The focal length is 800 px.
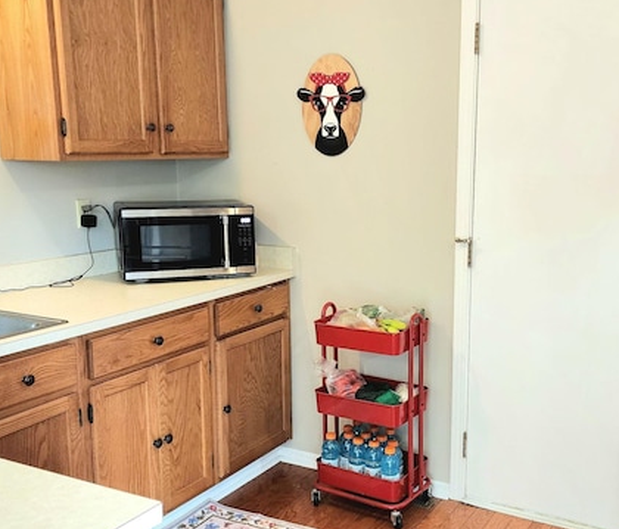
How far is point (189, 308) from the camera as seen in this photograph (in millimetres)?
2962

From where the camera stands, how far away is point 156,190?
3.70 meters

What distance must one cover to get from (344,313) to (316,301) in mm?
277

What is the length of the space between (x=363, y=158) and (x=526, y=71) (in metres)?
0.72

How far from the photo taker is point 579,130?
2.84 meters

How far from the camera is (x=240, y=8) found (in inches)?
138

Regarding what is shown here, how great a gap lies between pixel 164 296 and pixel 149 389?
1.11ft

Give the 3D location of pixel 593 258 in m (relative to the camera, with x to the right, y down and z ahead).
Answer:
(1.00, -0.02, 2.86)

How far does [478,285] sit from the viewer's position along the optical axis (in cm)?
309

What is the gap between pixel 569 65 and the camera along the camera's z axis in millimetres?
2831

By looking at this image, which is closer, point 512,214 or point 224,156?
point 512,214

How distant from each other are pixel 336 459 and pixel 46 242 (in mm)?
1443

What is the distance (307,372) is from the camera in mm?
3566

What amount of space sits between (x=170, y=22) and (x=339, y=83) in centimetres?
71

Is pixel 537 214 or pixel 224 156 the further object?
pixel 224 156

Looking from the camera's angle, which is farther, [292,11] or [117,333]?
[292,11]

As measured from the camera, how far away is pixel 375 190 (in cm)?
328

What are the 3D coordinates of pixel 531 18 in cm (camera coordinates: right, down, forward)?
(77, -86, 287)

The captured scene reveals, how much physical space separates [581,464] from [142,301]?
1.72 m

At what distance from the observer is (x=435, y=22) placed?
121 inches

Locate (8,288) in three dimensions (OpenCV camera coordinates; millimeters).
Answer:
(-1120, 88, 2960)
